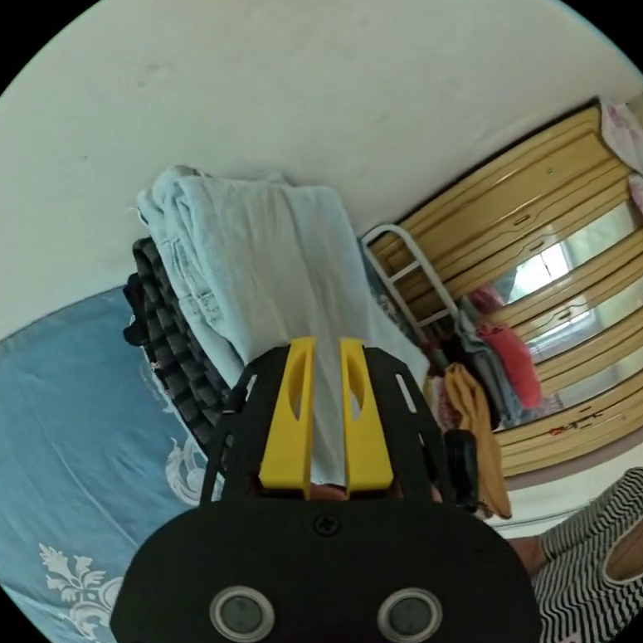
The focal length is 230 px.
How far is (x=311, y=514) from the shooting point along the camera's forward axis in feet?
0.142

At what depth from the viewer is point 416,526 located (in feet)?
0.128

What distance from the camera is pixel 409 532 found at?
0.124ft

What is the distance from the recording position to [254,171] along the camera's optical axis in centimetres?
33.4

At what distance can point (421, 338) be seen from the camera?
1.052 m

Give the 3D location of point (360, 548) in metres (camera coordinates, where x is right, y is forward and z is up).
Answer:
(0.009, 0.036, -0.050)

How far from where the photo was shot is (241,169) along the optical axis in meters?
0.314

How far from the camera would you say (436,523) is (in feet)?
0.127

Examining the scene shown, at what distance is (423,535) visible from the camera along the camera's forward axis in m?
0.037

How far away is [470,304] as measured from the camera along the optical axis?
3.159ft
